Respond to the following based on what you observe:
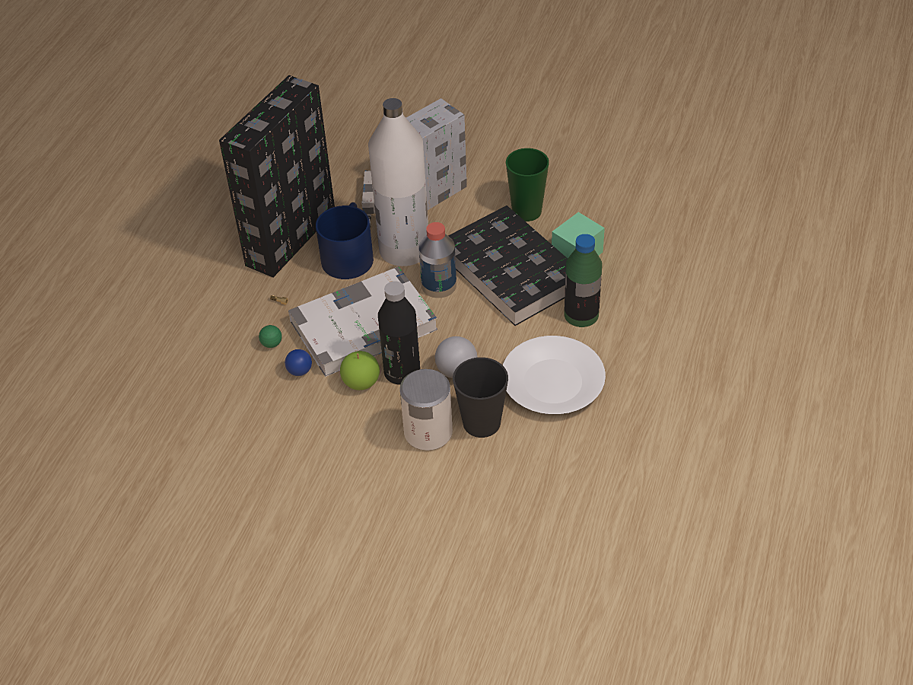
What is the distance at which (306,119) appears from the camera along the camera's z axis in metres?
2.19

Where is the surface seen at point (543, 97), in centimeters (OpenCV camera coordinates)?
(16.9, -47.5, 258.9)

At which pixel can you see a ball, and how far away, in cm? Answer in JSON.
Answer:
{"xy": [453, 354], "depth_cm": 206.6}

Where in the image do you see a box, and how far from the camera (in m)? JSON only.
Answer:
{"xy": [442, 149], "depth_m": 2.311}

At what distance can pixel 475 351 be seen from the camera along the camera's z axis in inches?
82.18

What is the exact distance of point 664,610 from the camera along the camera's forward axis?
1.82 meters

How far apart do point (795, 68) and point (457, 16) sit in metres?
0.69

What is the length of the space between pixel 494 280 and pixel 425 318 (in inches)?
5.41

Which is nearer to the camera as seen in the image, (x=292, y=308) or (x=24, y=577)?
(x=24, y=577)

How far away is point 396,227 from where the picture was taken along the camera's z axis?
2.22 m

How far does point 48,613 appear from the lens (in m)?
1.85

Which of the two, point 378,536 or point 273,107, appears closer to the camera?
point 378,536

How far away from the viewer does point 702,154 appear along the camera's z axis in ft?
8.07

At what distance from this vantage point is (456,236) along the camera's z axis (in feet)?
7.50

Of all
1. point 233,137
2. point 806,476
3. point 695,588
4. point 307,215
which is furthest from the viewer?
point 307,215

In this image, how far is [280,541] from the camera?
1917 mm

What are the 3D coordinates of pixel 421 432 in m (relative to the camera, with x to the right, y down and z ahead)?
(-0.052, 0.134, 1.984)

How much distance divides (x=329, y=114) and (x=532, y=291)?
639 mm

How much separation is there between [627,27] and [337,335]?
1.02 meters
